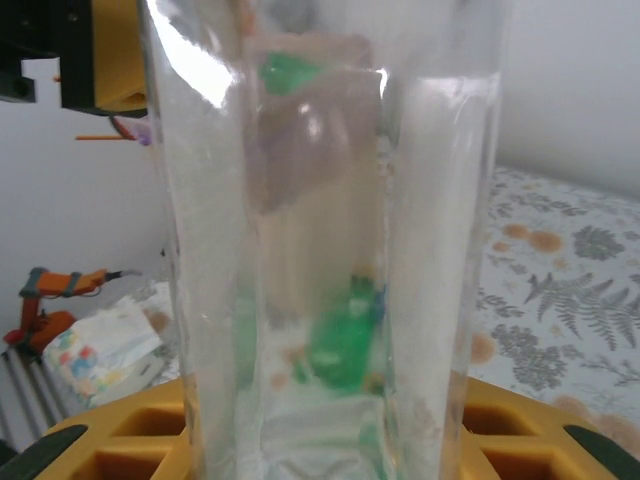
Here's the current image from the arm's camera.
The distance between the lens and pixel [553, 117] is 60cm.
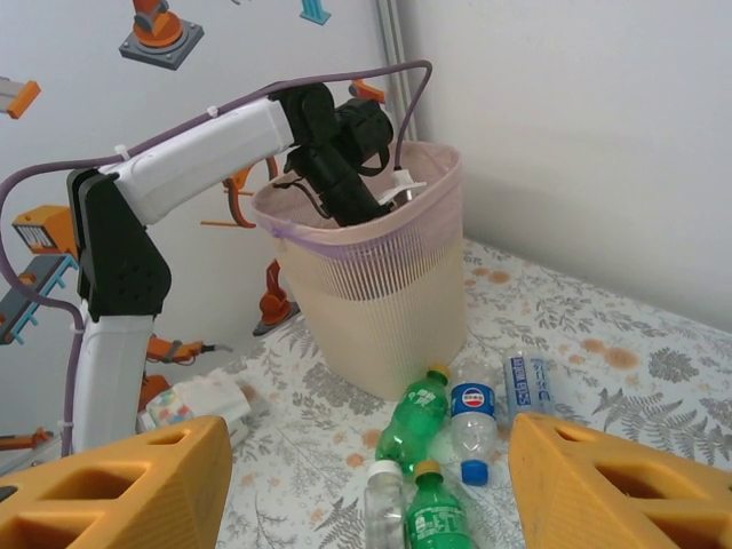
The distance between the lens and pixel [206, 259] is 81cm.
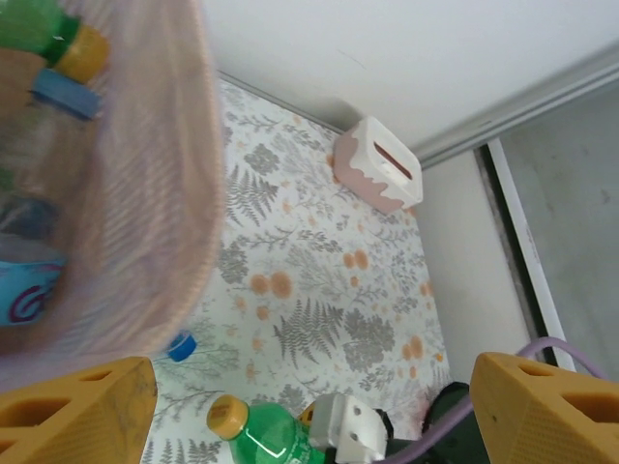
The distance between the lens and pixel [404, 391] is 69cm.
